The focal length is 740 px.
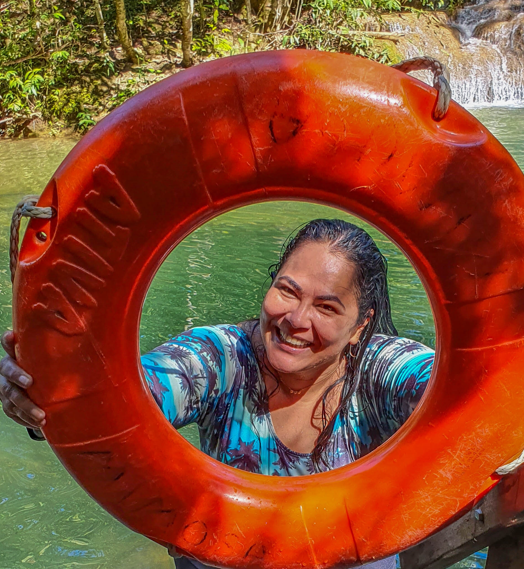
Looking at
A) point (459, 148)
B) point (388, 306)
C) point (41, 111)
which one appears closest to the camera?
point (459, 148)

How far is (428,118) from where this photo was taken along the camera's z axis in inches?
57.6

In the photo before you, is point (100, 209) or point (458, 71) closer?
point (100, 209)

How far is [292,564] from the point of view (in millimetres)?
1615

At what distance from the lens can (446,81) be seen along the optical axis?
4.85 feet

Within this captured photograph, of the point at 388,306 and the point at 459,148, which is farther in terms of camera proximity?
the point at 388,306

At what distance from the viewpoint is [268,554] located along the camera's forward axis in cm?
161

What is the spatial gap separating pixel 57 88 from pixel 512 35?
6598 mm

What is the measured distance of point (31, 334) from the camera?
154 cm

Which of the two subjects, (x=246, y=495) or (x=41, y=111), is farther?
(x=41, y=111)

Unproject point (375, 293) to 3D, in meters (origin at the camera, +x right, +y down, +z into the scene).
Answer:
(0.30, 0.02, 1.94)

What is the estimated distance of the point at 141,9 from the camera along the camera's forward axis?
10.5 meters

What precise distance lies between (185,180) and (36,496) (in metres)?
2.22

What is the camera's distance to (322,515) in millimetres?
1631

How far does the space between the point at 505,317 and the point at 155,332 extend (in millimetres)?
3207

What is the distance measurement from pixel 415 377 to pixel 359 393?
18 cm

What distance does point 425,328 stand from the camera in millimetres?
4379

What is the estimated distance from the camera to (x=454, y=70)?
1059 centimetres

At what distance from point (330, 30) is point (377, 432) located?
8.90 m

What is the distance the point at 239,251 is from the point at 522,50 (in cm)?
740

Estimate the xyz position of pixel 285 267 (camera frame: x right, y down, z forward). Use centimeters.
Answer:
(6, -4, 186)

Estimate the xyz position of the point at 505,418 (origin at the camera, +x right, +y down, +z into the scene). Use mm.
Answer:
(523, 287, 1587)

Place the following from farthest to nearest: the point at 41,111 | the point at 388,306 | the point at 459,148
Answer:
the point at 41,111, the point at 388,306, the point at 459,148
